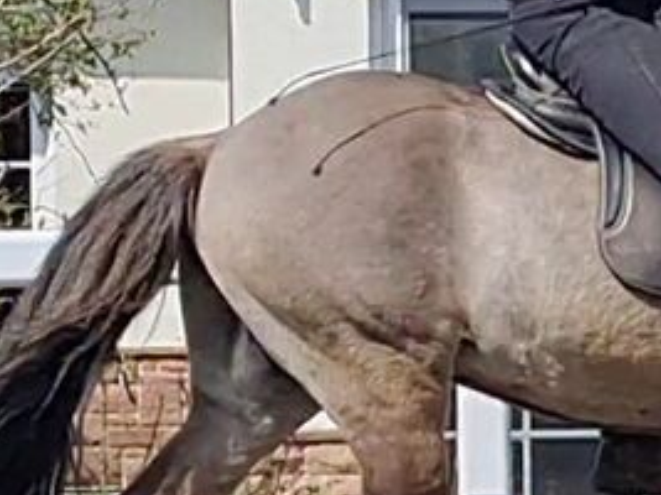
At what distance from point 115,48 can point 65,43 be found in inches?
23.7

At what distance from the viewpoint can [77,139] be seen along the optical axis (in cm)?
1472

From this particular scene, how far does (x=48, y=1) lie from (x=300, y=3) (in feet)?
3.61

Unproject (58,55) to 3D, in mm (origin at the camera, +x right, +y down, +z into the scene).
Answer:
(-1159, -817, 13767)

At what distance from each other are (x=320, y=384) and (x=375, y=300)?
27 cm

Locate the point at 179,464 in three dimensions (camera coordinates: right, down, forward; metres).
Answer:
(-0.38, 0.55, 8.07)

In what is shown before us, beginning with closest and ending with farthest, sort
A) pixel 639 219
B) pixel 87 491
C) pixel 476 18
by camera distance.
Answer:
pixel 639 219, pixel 87 491, pixel 476 18

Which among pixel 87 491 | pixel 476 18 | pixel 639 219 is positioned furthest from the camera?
pixel 476 18

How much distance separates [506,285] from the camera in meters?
7.56

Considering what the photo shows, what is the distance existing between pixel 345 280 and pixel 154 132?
7458mm

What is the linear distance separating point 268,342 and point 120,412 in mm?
5929

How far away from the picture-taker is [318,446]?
13378 mm

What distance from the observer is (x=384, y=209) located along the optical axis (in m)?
7.55

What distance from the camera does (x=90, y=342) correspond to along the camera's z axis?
7885 millimetres

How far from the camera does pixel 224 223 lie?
7665mm

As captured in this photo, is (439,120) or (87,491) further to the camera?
(87,491)

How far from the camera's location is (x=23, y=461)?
7926mm

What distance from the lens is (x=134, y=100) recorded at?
1489 cm

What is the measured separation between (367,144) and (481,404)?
4.69ft

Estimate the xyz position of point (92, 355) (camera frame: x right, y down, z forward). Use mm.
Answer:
(-584, 266, 7903)

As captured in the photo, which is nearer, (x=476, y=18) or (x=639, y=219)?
(x=639, y=219)

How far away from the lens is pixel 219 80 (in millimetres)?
14918

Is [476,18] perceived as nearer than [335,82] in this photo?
No
